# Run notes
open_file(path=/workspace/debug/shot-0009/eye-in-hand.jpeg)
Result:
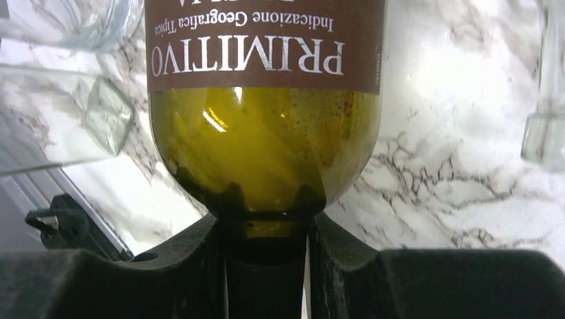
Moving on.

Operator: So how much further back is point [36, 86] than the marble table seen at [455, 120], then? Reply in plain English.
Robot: Point [36, 86] is 139 millimeters farther back.
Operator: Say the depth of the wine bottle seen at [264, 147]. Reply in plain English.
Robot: The depth is 83 millimeters.
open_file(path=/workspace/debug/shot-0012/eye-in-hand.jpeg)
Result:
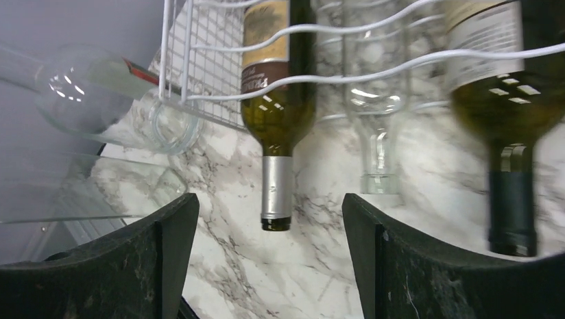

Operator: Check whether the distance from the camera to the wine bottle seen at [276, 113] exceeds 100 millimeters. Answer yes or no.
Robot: Yes.
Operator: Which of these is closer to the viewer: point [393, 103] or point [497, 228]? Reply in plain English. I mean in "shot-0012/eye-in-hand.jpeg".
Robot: Point [497, 228] is closer.
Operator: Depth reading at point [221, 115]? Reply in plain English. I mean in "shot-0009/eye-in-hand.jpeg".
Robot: The camera is 82 millimeters from point [221, 115].
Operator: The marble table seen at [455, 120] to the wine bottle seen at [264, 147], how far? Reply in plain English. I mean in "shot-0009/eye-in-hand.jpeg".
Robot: It's about 103 millimeters.
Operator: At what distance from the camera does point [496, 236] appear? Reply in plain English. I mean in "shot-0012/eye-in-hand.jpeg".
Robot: Close to 203 millimeters.
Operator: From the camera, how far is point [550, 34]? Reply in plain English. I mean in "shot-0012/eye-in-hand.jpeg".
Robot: Depth: 179 millimeters.
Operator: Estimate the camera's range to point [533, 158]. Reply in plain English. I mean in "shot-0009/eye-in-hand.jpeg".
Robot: 128 millimeters or so.
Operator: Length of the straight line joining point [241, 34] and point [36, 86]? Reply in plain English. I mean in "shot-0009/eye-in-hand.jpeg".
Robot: About 300 millimeters, straight-line.
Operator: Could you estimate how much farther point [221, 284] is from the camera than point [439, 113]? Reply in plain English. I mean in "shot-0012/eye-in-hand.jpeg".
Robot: Point [221, 284] sits 74 millimeters further back.
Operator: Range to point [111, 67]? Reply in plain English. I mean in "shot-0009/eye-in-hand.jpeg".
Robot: Estimated at 230 millimeters.
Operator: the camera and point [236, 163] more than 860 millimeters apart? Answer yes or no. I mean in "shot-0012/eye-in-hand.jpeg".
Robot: No.
